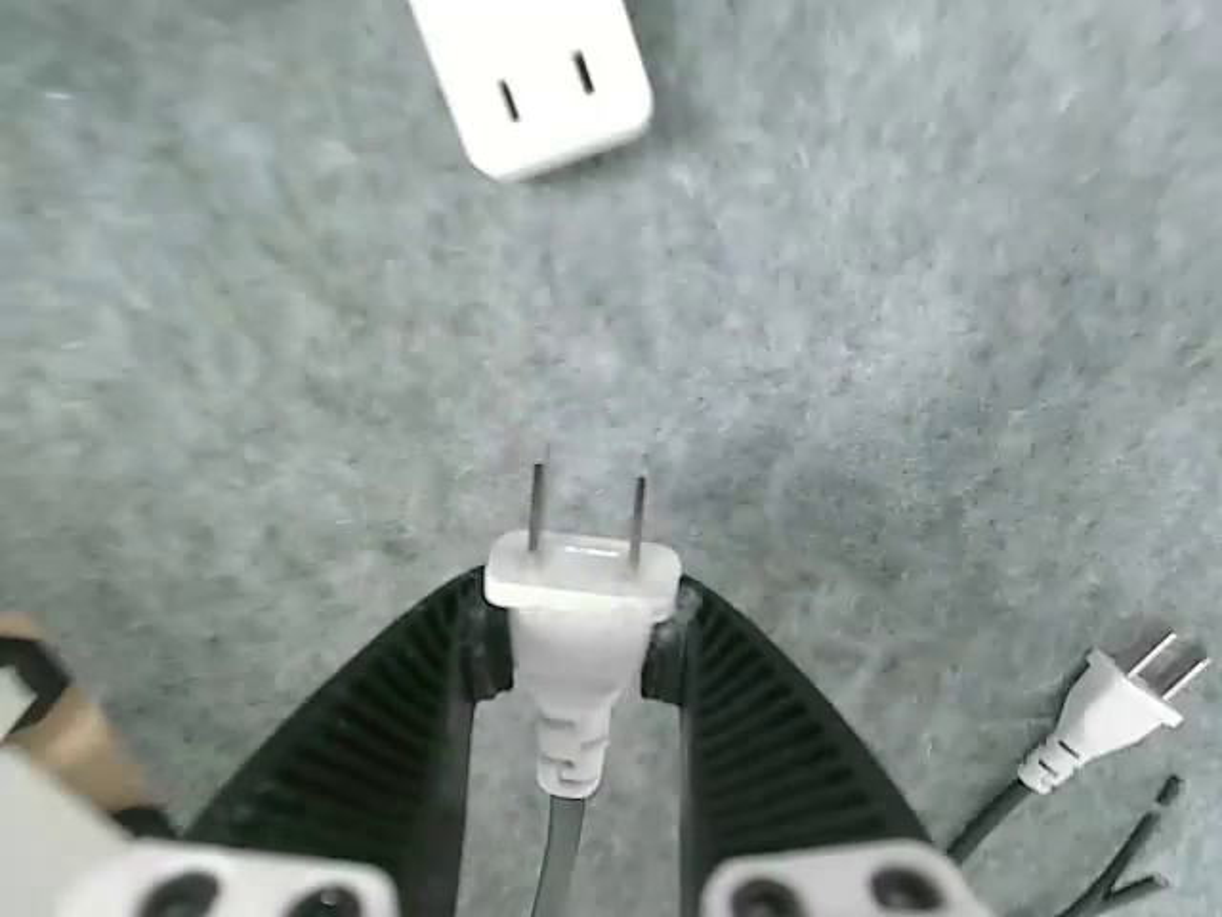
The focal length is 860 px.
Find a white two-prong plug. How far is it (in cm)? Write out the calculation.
Location: (583, 597)
Edges: (485, 588), (645, 657)
Size in the image = sqrt((645 - 485)^2 + (657 - 588)^2) = 174 px
Real size ≈ 2.5 cm
Depth = focal length * real size / size in the image = 860 * 2.5 / 174 = 12.4 cm
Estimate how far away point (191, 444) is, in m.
0.179
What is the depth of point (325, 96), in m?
0.156
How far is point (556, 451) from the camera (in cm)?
18.6
